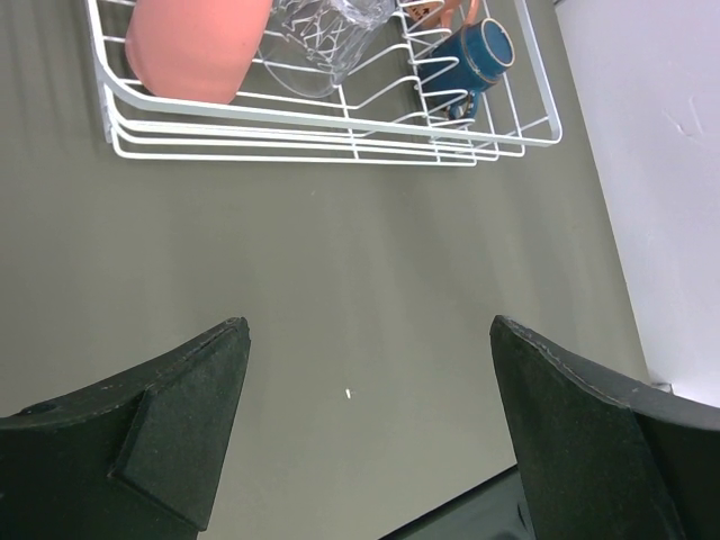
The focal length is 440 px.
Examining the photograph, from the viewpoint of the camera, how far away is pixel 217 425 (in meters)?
0.120

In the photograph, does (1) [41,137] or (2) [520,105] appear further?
(2) [520,105]

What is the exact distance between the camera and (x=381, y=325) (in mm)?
394

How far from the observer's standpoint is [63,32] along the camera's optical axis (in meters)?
0.289

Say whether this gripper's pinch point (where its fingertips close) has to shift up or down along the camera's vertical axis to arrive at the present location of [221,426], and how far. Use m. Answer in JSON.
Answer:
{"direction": "down", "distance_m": 0.025}

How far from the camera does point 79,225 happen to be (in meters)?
0.272

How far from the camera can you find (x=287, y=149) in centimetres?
37.3

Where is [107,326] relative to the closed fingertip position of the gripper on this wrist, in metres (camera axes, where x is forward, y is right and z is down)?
(0.120, -0.161, 0.016)

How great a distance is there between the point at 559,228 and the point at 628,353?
0.738 ft

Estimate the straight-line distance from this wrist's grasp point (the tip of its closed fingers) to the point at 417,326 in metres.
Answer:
0.276

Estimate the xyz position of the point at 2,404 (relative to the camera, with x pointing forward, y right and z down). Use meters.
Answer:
(0.234, -0.195, 0.072)

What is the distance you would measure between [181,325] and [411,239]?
23.1cm

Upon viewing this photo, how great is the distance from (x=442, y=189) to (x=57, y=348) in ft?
1.224

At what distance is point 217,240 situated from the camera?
0.322 metres

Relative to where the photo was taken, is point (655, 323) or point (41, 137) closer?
point (41, 137)

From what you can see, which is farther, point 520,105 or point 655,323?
point 655,323

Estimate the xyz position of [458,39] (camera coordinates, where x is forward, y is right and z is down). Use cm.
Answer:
(41.9, 8.9, -22.1)

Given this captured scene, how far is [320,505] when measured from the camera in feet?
1.069

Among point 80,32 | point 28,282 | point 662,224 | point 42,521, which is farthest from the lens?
point 662,224

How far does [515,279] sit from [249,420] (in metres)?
0.352

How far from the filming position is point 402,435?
382mm

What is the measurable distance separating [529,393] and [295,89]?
0.335m

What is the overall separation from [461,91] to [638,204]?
1.544 feet

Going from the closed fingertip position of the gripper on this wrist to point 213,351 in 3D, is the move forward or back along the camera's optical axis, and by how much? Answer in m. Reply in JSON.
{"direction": "back", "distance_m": 0.033}

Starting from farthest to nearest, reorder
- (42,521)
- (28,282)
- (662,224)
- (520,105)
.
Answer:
(662,224)
(520,105)
(28,282)
(42,521)

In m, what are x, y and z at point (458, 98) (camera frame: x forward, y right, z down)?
(0.448, 0.095, -0.176)

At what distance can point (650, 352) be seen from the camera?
72.3 cm
